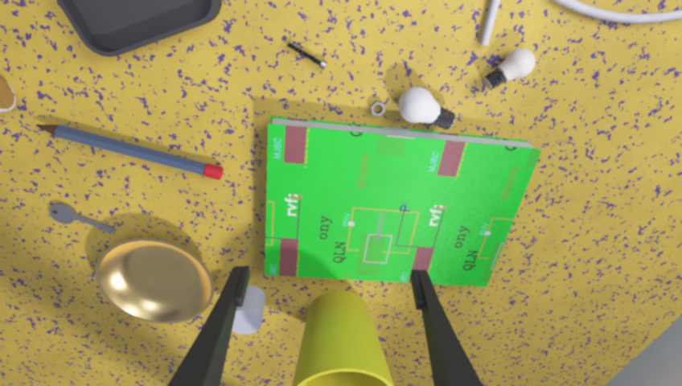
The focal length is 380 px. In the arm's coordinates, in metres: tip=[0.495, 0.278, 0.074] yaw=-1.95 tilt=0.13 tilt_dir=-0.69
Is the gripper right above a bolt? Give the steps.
Bolt: at (309, 56)
Where the gripper would land: (325, 133)
Error right in the image ≈ -0.012 m
Error up in the image ≈ 0.051 m
Image right, in the arm's axes = (cos(yaw), sin(yaw)) = (cos(-1.95), sin(-1.95)) = (-0.370, -0.929)
Image up, in the arm's axes = (-sin(yaw), cos(yaw)) = (0.929, -0.370)
Move = error right * image right + error up * image up = -0.012 * (-0.370, -0.929) + 0.051 * (0.929, -0.370) = (0.052, -0.008) m
Goal = tip + move = (0.495, 0.278) + (0.052, -0.008) = (0.547, 0.270) m
Distance to move = sqrt(0.052^2 + (-0.008)^2) = 0.053 m
Lined up (within 0.02 m)? 0.053 >= 0.02, so no
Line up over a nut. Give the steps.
Nut: at (380, 111)
Where the gripper would land: (325, 133)
Error right in the image ≈ 0.041 m
Error up in the image ≈ 0.013 m
Image right, in the arm's axes = (cos(yaw), sin(yaw)) = (cos(-1.95), sin(-1.95)) = (-0.370, -0.929)
Image up, in the arm's axes = (-sin(yaw), cos(yaw)) = (0.929, -0.370)
Move = error right * image right + error up * image up = 0.041 * (-0.370, -0.929) + 0.013 * (0.929, -0.370) = (-0.003, -0.043) m
Goal = tip + move = (0.495, 0.278) + (-0.003, -0.043) = (0.492, 0.235) m
Distance to move = sqrt((-0.003)^2 + (-0.043)^2) = 0.043 m
Lined up already (within 0.02 m)? 0.043 >= 0.02, so no
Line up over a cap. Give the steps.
Cap: at (250, 312)
Where the gripper would land: (325, 133)
Error right in the image ≈ -0.065 m
Error up in the image ≈ -0.164 m
Image right, in the arm's axes = (cos(yaw), sin(yaw)) = (cos(-1.95), sin(-1.95)) = (-0.370, -0.929)
Image up, in the arm's axes = (-sin(yaw), cos(yaw)) = (0.929, -0.370)
Move = error right * image right + error up * image up = -0.065 * (-0.370, -0.929) + (-0.164) * (0.929, -0.370) = (-0.128, 0.121) m
Goal = tip + move = (0.495, 0.278) + (-0.128, 0.121) = (0.367, 0.399) m
Distance to move = sqrt((-0.128)^2 + 0.121^2) = 0.176 m
Lined up already (within 0.02 m)? 0.176 >= 0.02, so no
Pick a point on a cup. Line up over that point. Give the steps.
Cup: at (340, 345)
Where the gripper would land: (325, 133)
Error right in the image ≈ 0.014 m
Error up in the image ≈ -0.159 m
Image right, in the arm's axes = (cos(yaw), sin(yaw)) = (cos(-1.95), sin(-1.95)) = (-0.370, -0.929)
Image up, in the arm's axes = (-sin(yaw), cos(yaw)) = (0.929, -0.370)
Move = error right * image right + error up * image up = 0.014 * (-0.370, -0.929) + (-0.159) * (0.929, -0.370) = (-0.153, 0.046) m
Goal = tip + move = (0.495, 0.278) + (-0.153, 0.046) = (0.342, 0.324) m
Distance to move = sqrt((-0.153)^2 + 0.046^2) = 0.160 m
Lined up already (within 0.02 m)? 0.160 >= 0.02, so no
